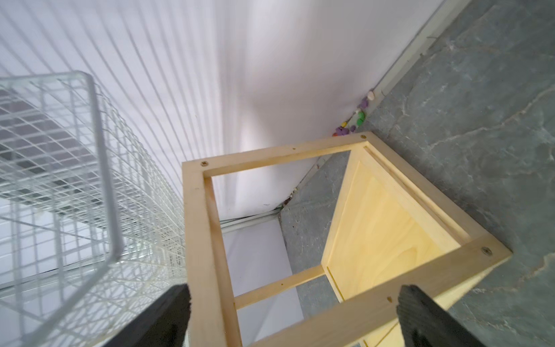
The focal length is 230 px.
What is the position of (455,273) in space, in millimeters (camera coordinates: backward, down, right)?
(-155, 67, 128)

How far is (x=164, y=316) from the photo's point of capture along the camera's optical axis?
0.267 feet

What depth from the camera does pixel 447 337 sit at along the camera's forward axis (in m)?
0.06

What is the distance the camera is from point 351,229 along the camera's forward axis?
1.121 feet

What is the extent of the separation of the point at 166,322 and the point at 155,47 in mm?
169

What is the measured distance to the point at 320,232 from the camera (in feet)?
1.61

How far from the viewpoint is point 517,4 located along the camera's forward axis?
139 mm

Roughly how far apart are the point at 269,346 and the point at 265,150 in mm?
170

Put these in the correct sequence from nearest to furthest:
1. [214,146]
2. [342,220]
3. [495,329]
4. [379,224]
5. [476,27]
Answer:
1. [476,27]
2. [495,329]
3. [379,224]
4. [214,146]
5. [342,220]

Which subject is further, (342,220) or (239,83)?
(342,220)

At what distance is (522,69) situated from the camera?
142 mm

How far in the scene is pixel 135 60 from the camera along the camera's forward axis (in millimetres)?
178

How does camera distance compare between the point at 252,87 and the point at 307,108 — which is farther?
the point at 307,108

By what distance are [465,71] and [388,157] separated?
99 millimetres

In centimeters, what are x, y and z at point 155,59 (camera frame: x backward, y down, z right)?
(-18.0, -8.2, -9.4)

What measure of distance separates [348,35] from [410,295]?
19.0 centimetres

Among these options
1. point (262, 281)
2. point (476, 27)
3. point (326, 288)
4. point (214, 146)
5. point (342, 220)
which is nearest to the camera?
point (476, 27)

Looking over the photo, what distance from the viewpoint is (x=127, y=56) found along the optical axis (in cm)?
17.5

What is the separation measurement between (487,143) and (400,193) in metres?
0.08

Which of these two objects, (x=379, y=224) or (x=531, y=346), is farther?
(x=379, y=224)

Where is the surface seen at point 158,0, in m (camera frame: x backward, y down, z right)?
(-0.144, -0.100, -0.073)

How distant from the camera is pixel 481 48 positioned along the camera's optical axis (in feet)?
0.53

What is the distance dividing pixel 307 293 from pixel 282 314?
20.5 cm
